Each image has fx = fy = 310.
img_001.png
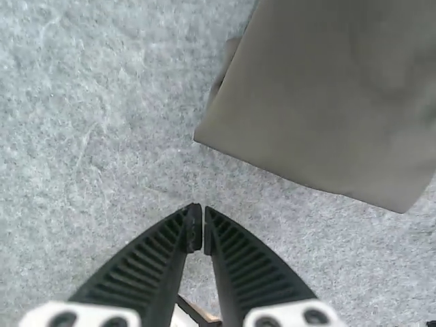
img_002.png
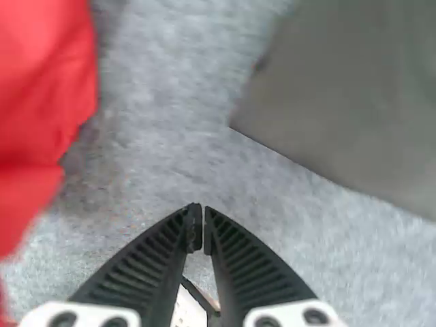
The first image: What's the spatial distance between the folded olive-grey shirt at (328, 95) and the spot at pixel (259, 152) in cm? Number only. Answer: 5.9
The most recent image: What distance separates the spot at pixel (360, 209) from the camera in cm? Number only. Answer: 25.2
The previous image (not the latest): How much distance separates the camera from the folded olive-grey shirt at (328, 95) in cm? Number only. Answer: 20.5
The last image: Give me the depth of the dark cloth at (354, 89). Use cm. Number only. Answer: 21.3
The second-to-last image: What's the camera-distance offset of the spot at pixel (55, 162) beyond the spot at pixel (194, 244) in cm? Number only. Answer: 11.3
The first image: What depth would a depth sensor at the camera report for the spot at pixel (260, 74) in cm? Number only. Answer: 20.1
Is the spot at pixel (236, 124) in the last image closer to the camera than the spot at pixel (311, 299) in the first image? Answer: no
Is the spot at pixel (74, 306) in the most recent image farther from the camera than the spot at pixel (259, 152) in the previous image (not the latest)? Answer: no
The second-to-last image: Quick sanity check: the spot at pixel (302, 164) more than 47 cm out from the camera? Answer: no
